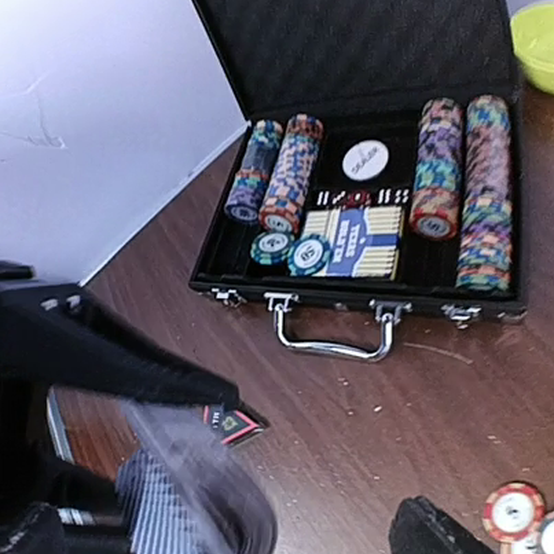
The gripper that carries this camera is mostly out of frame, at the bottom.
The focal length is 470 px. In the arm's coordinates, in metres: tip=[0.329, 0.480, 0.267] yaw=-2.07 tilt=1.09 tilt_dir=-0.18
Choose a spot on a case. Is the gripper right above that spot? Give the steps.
Case: at (347, 40)
Where the gripper would land: (228, 531)
Gap right in the picture ≈ 0.056 m
Gap up in the picture ≈ 0.402 m
Picture right, in the arm's axes = (cos(yaw), sin(yaw)) = (cos(-2.07), sin(-2.07)) = (-0.479, -0.878)
Picture up, in the arm's axes = (-sin(yaw), cos(yaw)) = (0.878, -0.479)
Move = gap right × picture right + gap up × picture up = 0.056 × (-0.479, -0.878) + 0.402 × (0.878, -0.479) = (0.326, -0.242) m
New position = tip + move = (0.329, 0.480) + (0.326, -0.242) = (0.655, 0.238) m
Distance to move = √(0.326² + (-0.242)²) = 0.406 m
Lined up (within 0.02 m)? 0.406 ≥ 0.02, so no
